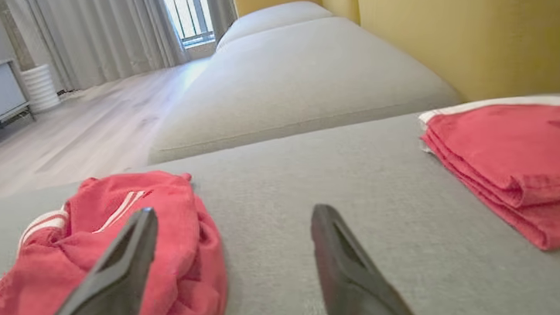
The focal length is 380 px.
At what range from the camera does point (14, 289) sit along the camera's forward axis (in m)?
0.172

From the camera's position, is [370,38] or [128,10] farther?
[128,10]

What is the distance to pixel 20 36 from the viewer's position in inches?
119.20

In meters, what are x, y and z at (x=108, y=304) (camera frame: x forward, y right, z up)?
(0.069, -0.034, -0.029)

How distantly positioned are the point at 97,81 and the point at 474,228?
166.29 inches

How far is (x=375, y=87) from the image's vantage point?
0.680 metres

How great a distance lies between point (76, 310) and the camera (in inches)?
2.56

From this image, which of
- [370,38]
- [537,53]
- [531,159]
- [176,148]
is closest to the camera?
[531,159]

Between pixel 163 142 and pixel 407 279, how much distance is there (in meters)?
0.544

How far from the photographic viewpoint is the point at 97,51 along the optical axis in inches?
147.34

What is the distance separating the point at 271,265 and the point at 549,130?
21.4 centimetres

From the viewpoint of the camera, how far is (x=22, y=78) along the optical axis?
2.875m

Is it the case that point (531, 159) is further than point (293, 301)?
Yes

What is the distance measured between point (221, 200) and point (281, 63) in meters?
0.645

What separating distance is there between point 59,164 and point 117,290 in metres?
2.011

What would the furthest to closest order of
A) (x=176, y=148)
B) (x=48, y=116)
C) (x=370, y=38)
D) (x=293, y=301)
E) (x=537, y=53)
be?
(x=48, y=116), (x=370, y=38), (x=176, y=148), (x=537, y=53), (x=293, y=301)

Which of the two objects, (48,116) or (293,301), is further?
(48,116)

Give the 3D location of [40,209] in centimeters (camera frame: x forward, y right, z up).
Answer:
(41.3, -28.2, -6.0)

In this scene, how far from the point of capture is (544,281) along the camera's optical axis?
21.9 centimetres

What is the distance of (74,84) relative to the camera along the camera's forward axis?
3857mm

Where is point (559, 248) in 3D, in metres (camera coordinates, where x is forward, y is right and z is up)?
(0.238, 0.163, -0.054)

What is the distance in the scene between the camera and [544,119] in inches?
11.84

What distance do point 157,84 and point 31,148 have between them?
1.173 meters
